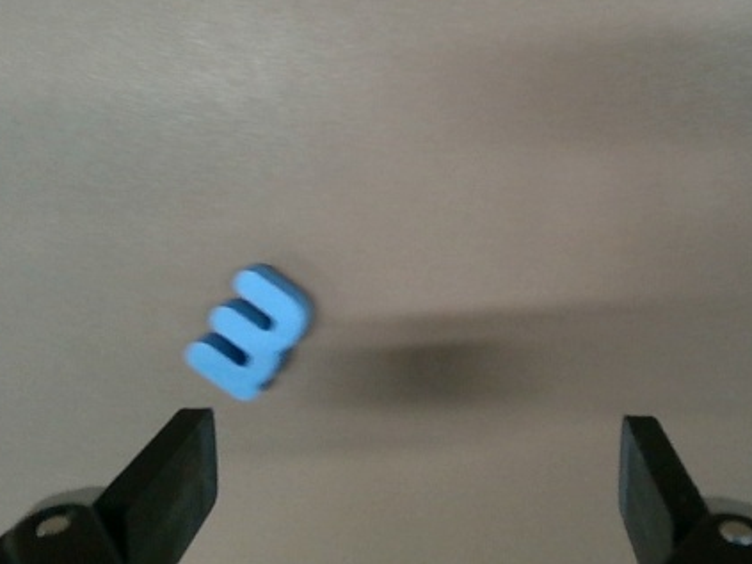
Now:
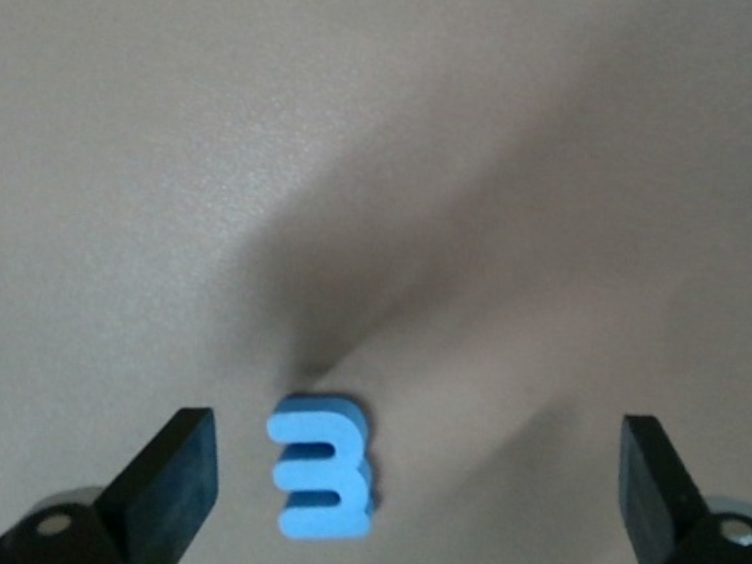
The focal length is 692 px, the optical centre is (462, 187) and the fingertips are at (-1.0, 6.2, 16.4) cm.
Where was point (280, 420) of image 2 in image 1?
[248, 277]
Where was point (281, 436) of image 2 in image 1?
[241, 290]
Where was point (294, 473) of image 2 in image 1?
[228, 321]
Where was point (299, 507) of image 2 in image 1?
[212, 348]
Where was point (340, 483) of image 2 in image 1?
[258, 352]
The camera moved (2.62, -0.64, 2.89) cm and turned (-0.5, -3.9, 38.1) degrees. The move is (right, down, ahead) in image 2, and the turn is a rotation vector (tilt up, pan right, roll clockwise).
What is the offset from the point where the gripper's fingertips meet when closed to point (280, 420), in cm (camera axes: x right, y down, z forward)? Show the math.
In image 1: (248, 277)
Lens distortion: small
With the camera's turn undone = (248, 277) rotated by (0.5, 3.9, -38.1) degrees = (392, 366)
Shift in x = 392 - 280 = 112 px
Pixels from centre = 392 - 462 = -70 px
Depth = (focal length · move right - pixels from centre · move ahead) / shift = (692 · 2.62 - (-70) · 2.89) / 112 = (1813.04 - (-202.3)) / 112 = 2015.34 / 112 = 18.0 cm
Right of the camera = (x - centre x) · depth / focal length = (280 - 462) · 18.0 / 692 = -4.7 cm
Down from the camera = (y - centre y) · depth / focal length = (420 - 187) · 18.0 / 692 = 6.1 cm
Offset = (right, down, depth) - fingertips = (-4.7, 6.1, 18.0) - (-1.0, 6.2, 16.4) = (-3.7, -0.1, 1.6) cm
Is that point where the fingertips would close? maybe
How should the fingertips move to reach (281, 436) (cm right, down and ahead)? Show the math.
In image 1: (241, 290)
Lens distortion: small
With the camera's turn undone = (241, 290) rotated by (0.5, 3.9, -38.1) degrees = (395, 380)
Shift in x = 395 - 281 = 114 px
Pixels from centre = 395 - 462 = -67 px
Depth = (focal length · move right - pixels from centre · move ahead) / shift = (692 · 2.62 - (-67) · 2.89) / 114 = (1813.04 - (-193.63)) / 114 = 2006.67 / 114 = 17.6 cm
Right of the camera = (x - centre x) · depth / focal length = (281 - 462) · 17.6 / 692 = -4.6 cm
Down from the camera = (y - centre y) · depth / focal length = (436 - 187) · 17.6 / 692 = 6.3 cm
Offset = (right, down, depth) - fingertips = (-4.6, 6.3, 17.6) - (-1.0, 6.2, 16.4) = (-3.6, 0.1, 1.2) cm
Is that point where the fingertips would close? maybe
